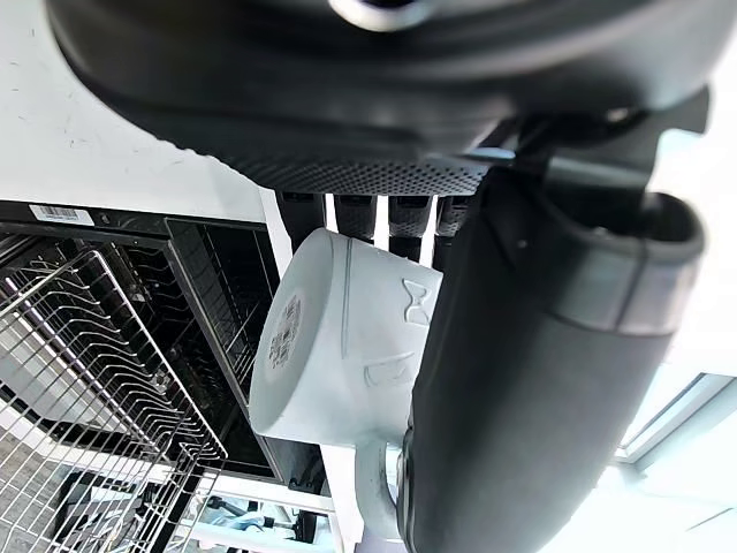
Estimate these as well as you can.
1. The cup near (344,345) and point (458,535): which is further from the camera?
The cup near (344,345)
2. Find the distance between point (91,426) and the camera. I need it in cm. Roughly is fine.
60 cm
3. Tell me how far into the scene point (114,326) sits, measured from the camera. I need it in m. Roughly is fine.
0.42 m
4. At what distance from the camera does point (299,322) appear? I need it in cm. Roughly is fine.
10 cm
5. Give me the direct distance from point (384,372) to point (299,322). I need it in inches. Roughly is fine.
1 in
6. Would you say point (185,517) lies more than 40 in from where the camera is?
No
